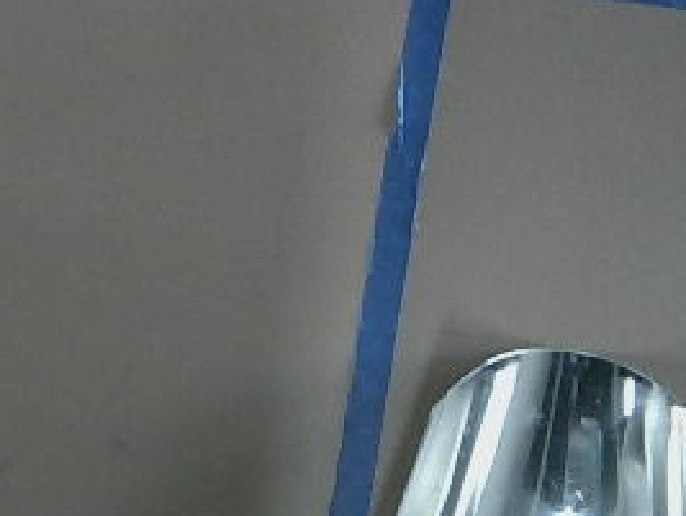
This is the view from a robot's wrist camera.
What is the distance between the camera and point (x=610, y=471)? I need it in mm. Number only.
=> 296
What is the distance between the camera and point (x=443, y=394)? I need it in mm. Number only.
=> 312
Depth estimate for point (x=155, y=152), please. I need it in mm. Number only.
=> 309
Let me know the depth of point (x=553, y=206). I need it in mm. Number only.
=> 304
How far away does point (x=558, y=114) sit from the point where this was shot? I need it in mm. Number only.
=> 300
